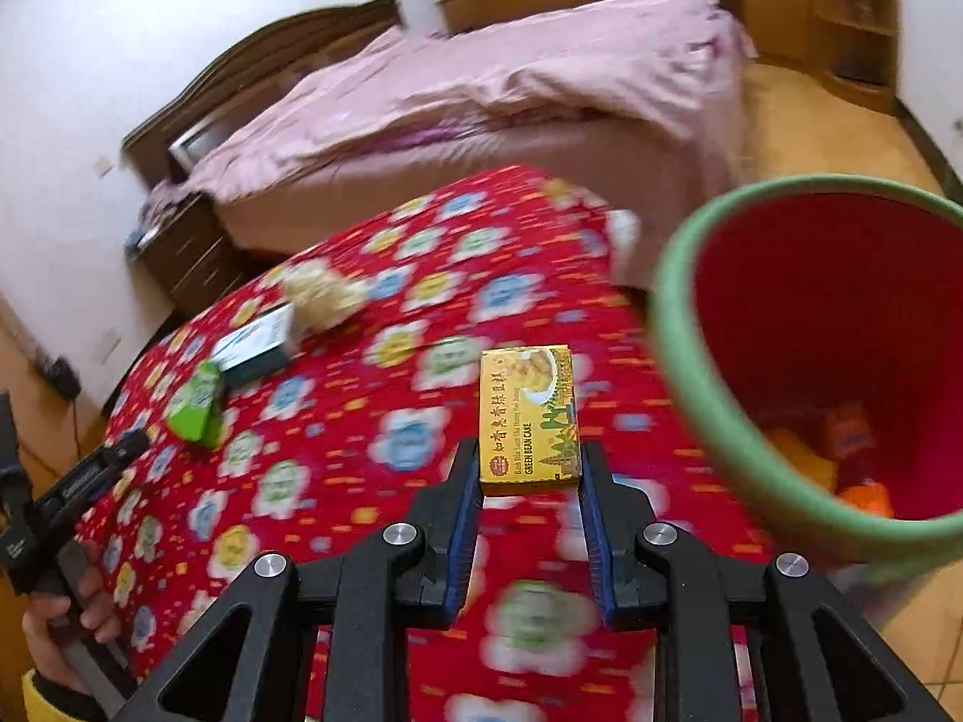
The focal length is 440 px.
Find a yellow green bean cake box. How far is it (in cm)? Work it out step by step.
Position in the image: (529, 412)
Edge pixels: (478, 423), (577, 418)
Span in the image = √((577 - 478)² + (423 - 418)²) = 99 px
Actual span ≈ 2.6 cm
Distance from the camera = focal length × actual span / span in the image = 440 × 2.6 / 99 = 11.6 cm
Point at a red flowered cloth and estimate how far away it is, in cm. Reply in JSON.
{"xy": [376, 391], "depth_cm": 23.5}
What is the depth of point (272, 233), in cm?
135.3
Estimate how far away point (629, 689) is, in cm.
10.8
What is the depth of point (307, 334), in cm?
29.8
